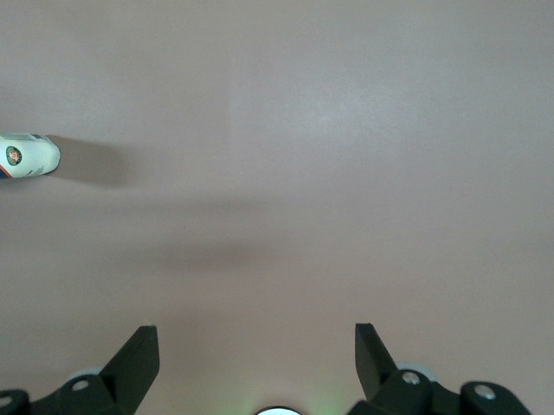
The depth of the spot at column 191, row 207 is 0.626 meters.
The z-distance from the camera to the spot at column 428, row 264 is 0.639 meters.
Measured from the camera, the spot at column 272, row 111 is 0.592 meters away.
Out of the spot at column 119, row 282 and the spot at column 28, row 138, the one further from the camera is the spot at column 119, row 282.
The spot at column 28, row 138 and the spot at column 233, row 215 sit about 0.356 meters from each other.
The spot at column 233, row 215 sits 0.627 meters from the camera.
